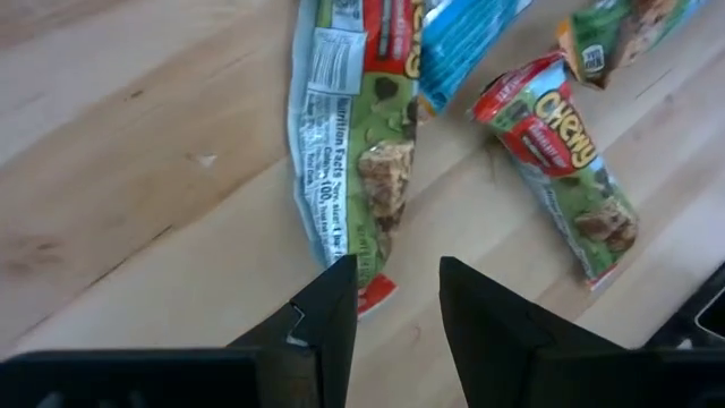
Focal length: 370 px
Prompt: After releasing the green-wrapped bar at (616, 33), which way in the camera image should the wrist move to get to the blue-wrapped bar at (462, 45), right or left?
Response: Left

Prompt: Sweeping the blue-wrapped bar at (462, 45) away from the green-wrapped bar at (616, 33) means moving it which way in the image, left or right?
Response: Left

